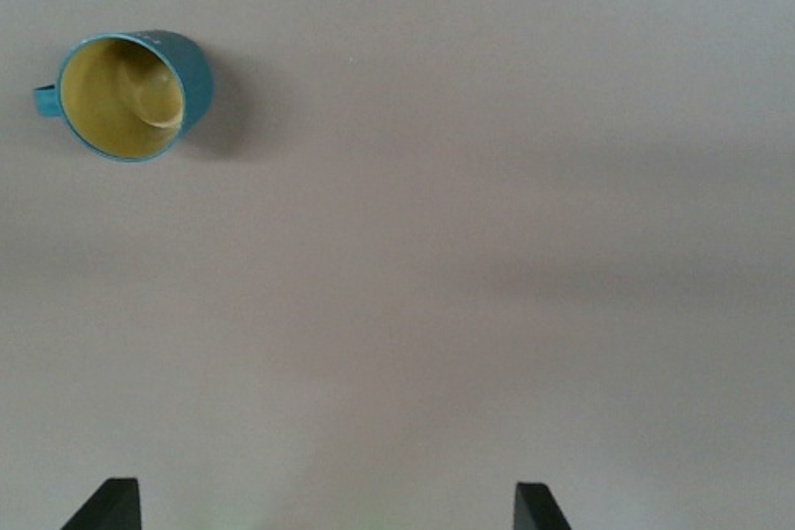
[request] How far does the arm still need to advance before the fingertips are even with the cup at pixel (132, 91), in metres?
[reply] 0.353 metres
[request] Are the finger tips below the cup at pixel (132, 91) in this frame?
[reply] Yes
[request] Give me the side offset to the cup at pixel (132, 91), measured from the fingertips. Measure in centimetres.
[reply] Left by 17.6 centimetres
